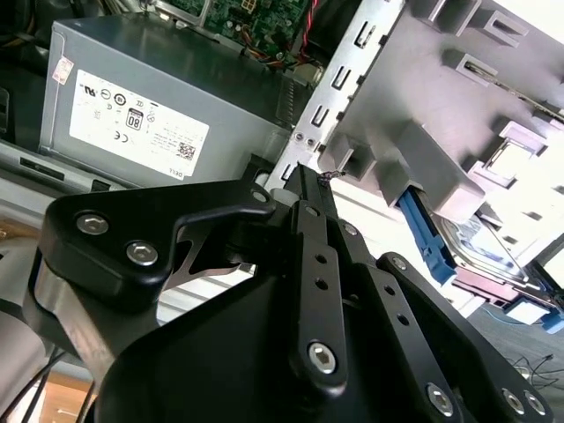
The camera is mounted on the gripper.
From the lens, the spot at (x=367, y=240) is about 0.437 m away.
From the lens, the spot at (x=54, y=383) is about 0.843 m away.
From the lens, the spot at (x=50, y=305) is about 0.078 m away.
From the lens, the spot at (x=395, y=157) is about 0.372 m away.
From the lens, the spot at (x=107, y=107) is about 0.201 m away.
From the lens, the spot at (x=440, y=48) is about 0.314 m away.
